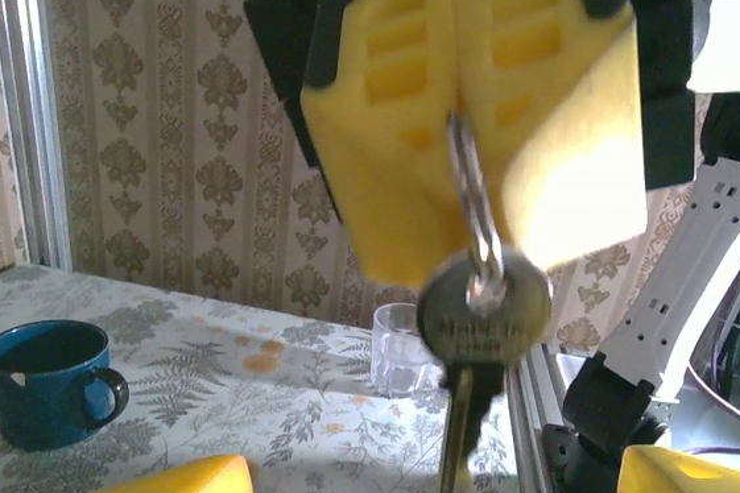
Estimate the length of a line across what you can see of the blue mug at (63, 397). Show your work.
Actual size ≈ 11.4 cm
Edge pixels: (63, 320), (63, 446)
Size in pixels = 446 - 320 = 126 px
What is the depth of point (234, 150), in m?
0.713
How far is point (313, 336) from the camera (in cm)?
69.6
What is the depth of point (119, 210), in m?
0.762
